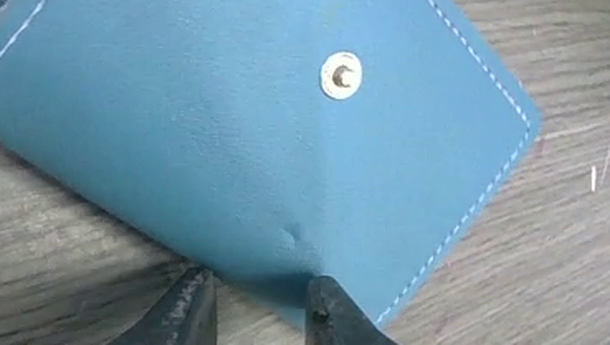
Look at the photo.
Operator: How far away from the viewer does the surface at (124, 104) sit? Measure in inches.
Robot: 4.6 in
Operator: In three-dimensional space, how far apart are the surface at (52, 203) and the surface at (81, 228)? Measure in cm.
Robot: 0.8 cm
